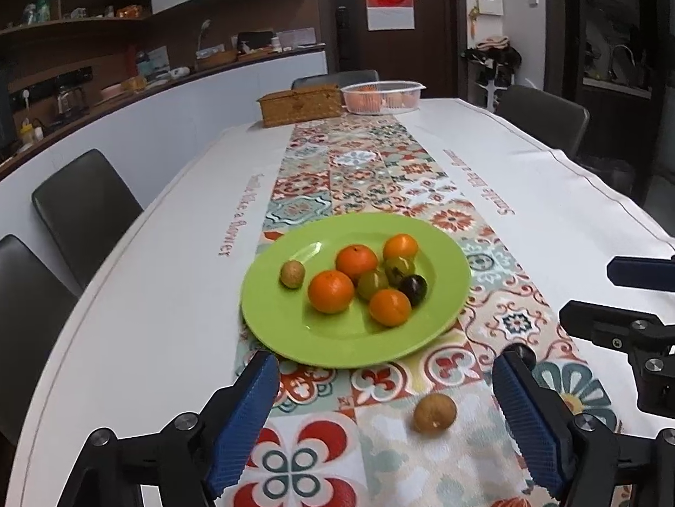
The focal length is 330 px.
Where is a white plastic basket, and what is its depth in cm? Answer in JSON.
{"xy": [379, 96], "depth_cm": 88.2}
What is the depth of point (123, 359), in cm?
25.7
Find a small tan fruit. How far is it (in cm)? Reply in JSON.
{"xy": [292, 274], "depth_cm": 31.2}
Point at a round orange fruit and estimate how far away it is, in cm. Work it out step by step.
Location: (331, 289)
Edge pixels: (310, 280), (350, 302)
Size in pixels = sqrt((350 - 310)^2 + (302 - 280)^2) = 46 px
Real size: about 3.8 cm
Distance = focal length * real size / size in pixels = 330 * 3.8 / 46 = 27.3 cm
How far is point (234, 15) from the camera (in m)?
1.50
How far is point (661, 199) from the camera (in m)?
1.09
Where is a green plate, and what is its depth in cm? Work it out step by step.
Location: (280, 316)
Edge pixels: (241, 311), (469, 269)
Size in pixels = sqrt((469 - 241)^2 + (311 - 269)^2) = 232 px
Real size: about 21.3 cm
Distance = focal length * real size / size in pixels = 330 * 21.3 / 232 = 30.3 cm
